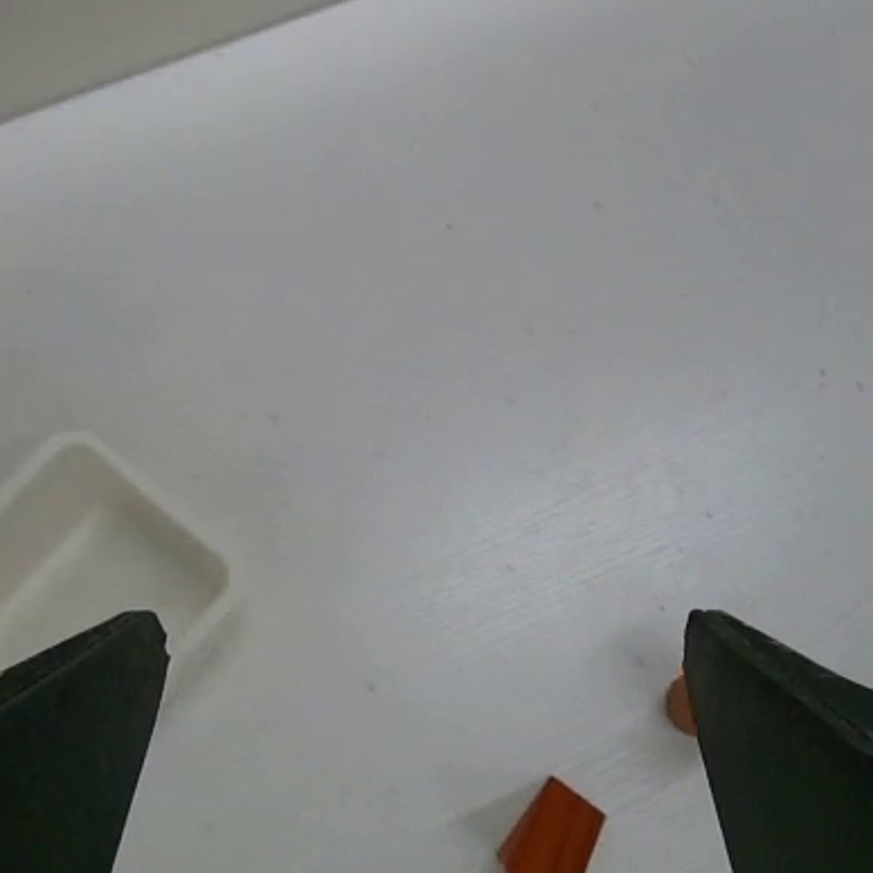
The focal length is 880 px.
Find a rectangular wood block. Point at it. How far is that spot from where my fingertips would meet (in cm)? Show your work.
Where the fingertips would meet: pixel (417, 630), depth ≈ 14.9 cm
Rectangular wood block: pixel (547, 849), depth ≈ 34.4 cm
Forward = object depth − fingertip depth = 34.4 − 14.9 = 19.5 cm
Right of the fingertips ≈ 4.3 cm
Down from the fingertips ≈ 10.7 cm
Straight-line distance = √(forward² + right² + down²) = √(19.5² + 4.3² + 10.7²) = 22.7 cm
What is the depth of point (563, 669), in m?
0.39
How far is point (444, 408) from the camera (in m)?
0.41
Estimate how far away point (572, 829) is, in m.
0.36
